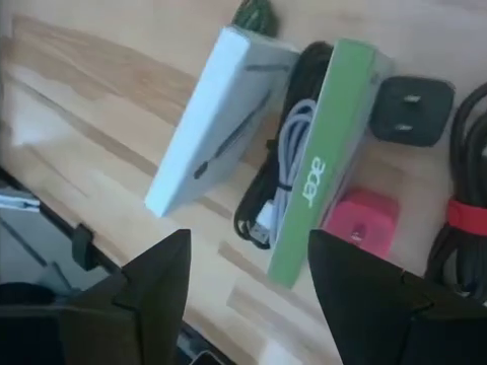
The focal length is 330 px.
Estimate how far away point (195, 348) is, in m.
0.325
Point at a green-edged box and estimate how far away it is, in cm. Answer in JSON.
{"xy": [325, 152], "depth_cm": 13.9}
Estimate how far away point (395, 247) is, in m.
0.213
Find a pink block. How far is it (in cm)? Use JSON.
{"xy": [362, 222], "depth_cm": 18.1}
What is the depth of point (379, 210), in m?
0.182
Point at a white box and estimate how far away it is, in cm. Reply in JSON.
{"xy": [203, 122], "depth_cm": 17.1}
